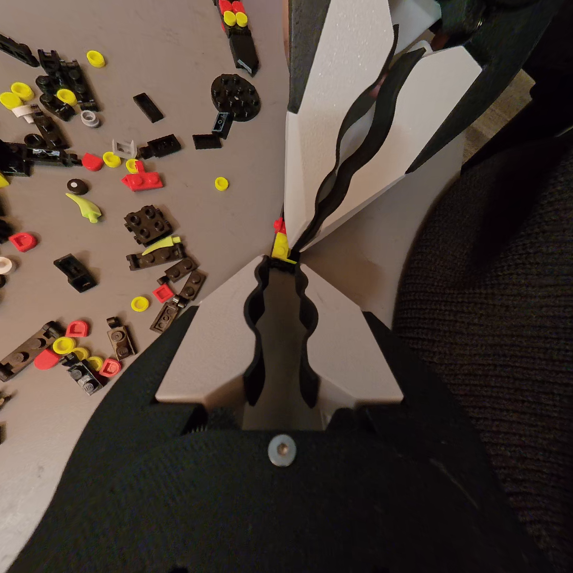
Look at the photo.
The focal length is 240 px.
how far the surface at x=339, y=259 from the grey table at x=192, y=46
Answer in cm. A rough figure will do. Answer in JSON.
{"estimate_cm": 17}
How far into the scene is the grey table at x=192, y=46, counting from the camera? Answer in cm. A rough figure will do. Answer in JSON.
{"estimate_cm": 16}
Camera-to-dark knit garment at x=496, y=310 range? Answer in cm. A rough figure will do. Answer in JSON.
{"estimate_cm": 14}
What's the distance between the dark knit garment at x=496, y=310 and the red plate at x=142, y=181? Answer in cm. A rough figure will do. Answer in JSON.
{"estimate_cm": 21}
